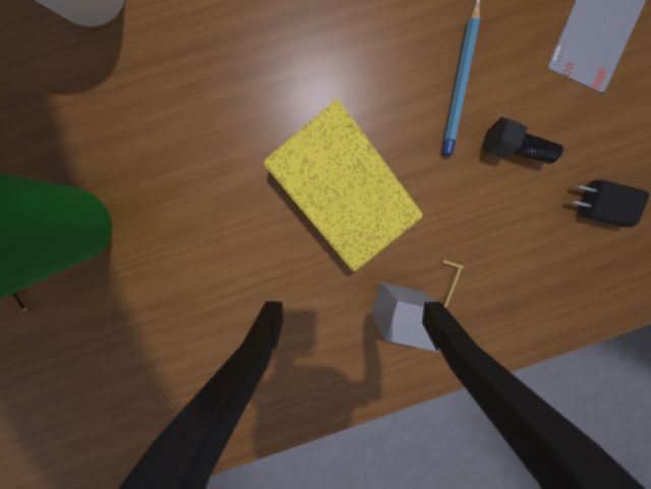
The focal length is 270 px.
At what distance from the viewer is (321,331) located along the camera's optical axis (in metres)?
0.243

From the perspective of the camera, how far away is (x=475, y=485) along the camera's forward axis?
3.641 ft

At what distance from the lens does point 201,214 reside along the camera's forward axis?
0.220m

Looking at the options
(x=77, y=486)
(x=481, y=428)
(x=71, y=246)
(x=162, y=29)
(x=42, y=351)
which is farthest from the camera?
(x=481, y=428)

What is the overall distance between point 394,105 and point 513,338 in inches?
9.30

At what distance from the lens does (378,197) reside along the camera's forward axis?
0.649ft

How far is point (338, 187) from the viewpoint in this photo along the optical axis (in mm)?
195

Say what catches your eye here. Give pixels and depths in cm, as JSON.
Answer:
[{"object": "hex key", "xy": [454, 280], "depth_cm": 24.0}, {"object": "block", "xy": [402, 315], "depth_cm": 19.5}, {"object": "sponge", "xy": [344, 185], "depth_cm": 19.5}, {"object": "cup", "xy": [46, 230], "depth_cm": 15.3}, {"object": "pencil", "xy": [462, 80], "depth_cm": 20.8}, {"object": "bolt", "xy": [519, 142], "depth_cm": 20.2}]

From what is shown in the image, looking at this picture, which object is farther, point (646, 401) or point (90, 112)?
point (646, 401)

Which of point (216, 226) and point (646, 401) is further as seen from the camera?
point (646, 401)

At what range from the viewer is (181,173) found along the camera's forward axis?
0.213 meters

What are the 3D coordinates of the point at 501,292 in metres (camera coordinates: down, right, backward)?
(0.044, 0.160, -0.249)

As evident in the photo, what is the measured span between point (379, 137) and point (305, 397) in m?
0.238

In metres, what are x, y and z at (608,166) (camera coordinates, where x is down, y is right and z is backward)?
(-0.067, 0.244, -0.236)

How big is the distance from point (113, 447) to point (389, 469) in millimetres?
1159

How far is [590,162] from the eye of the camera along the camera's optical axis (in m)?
0.234

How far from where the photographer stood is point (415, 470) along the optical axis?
3.535 ft

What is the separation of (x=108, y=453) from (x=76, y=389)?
0.068m
